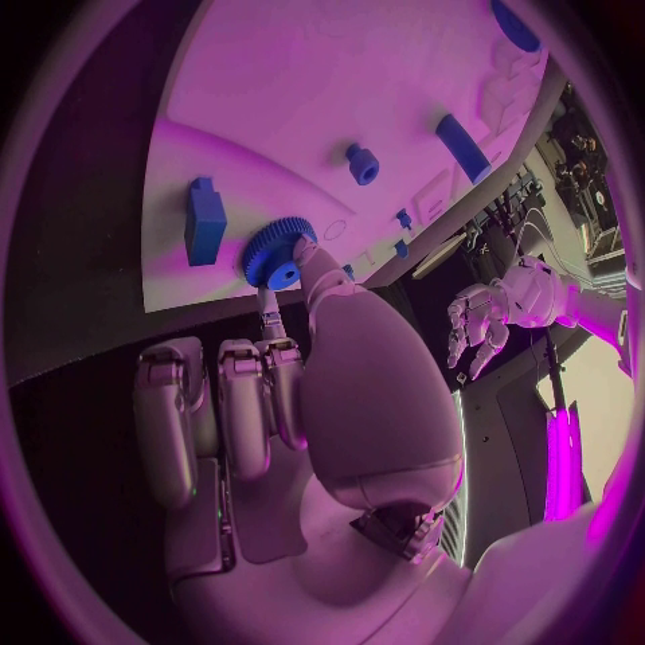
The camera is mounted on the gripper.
hey which is further back, the blue block at x=203, y=221 or the blue toothed gear at x=278, y=251
the blue toothed gear
Which is closest to the camera between point x=221, y=231 and point x=351, y=229?
point x=221, y=231
How far is it from point x=351, y=229 over to the blue toothed gear at x=278, y=251, in cm? Don't use digits.
nine centimetres
From where this photo was taken, how far away is point x=268, y=183, in cm? Don't use digits.
eight centimetres
How far is point x=461, y=368 located from the blue block at x=203, y=221, in cm? Don't use digits.
two hundred ninety-nine centimetres
If you measured from the camera, would point x=415, y=155 or point x=449, y=199 be closer?
point x=415, y=155
Estimate depth: point x=340, y=160. In cm, please. Don't use digits.
eight centimetres
For this image, determine the depth of point x=461, y=368. In cm, please. Don't use digits.
two hundred nine centimetres
